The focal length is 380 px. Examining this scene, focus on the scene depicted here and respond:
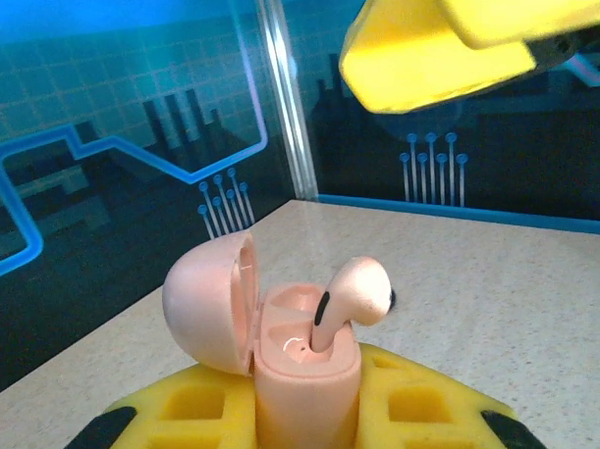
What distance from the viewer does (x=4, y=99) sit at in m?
0.477

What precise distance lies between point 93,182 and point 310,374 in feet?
1.968

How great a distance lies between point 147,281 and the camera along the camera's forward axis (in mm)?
653

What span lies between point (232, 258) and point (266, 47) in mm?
807

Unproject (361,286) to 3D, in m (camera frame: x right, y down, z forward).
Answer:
(0.012, 0.012, 0.071)

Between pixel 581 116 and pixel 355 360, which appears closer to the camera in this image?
pixel 355 360

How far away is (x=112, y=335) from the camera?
56.3cm

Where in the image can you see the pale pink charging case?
[306,385]

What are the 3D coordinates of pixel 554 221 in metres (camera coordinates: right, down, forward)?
(0.420, -0.006, 0.624)

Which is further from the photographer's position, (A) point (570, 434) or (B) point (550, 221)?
(B) point (550, 221)

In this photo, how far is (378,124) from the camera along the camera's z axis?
0.753 metres

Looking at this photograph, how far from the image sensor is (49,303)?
538 millimetres

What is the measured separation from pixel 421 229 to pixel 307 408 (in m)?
0.638

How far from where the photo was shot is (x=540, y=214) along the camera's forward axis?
2.106 feet

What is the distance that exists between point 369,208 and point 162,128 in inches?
17.30

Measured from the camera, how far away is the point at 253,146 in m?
0.809

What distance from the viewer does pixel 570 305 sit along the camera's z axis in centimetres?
43.7
